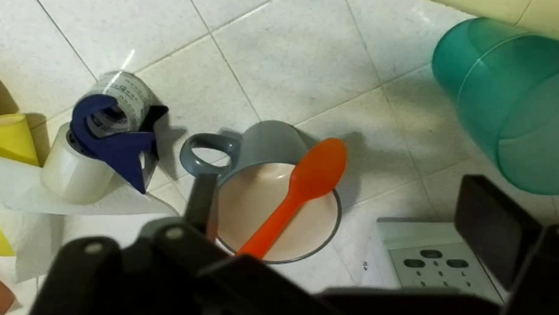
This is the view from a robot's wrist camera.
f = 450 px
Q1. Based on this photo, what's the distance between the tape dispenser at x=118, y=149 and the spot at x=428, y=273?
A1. around 276 mm

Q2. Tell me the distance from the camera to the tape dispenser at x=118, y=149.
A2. around 349 mm

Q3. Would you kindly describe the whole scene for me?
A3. A grey mug with a cream interior lies on a pale tiled surface with an orange spoon across its opening. A blue tape dispenser is on the left, a translucent teal container is on the right, and a white panel with dark oval slots is near the bottom right. Black gripper parts are visible along the lower edge.

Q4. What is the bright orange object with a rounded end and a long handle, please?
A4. A spoon

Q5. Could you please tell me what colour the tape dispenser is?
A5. Dark blue

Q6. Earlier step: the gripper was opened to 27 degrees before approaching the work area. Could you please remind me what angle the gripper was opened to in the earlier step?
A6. The gripper was opened to 27 degrees.

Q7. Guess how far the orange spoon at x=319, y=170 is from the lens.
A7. around 315 mm

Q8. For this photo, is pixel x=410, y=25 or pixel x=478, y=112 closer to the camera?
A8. pixel x=478, y=112

